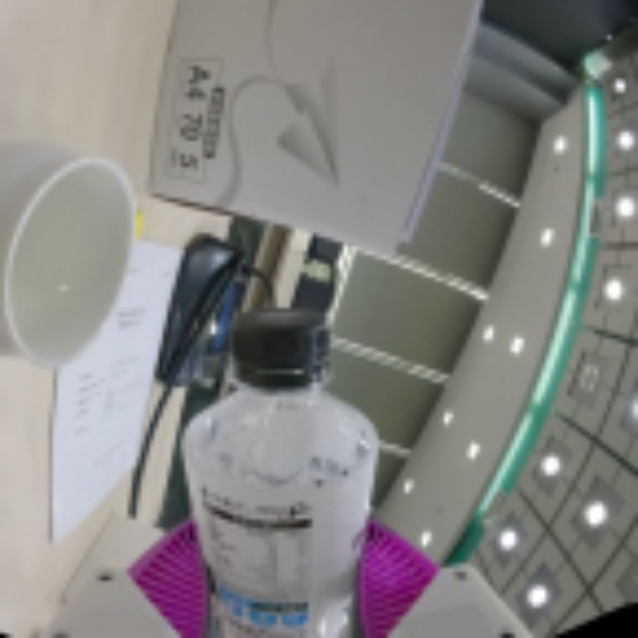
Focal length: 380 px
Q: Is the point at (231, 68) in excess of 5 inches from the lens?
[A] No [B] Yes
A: B
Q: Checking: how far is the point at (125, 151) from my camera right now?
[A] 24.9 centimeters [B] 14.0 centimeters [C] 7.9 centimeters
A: A
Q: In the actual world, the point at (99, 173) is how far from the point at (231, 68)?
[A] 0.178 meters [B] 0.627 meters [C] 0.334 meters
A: A
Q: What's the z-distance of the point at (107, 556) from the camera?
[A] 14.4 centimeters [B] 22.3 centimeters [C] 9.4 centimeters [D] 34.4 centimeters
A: D
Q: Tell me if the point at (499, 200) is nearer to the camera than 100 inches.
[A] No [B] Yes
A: A
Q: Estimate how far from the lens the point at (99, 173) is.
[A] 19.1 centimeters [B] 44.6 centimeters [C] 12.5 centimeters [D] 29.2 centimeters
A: C
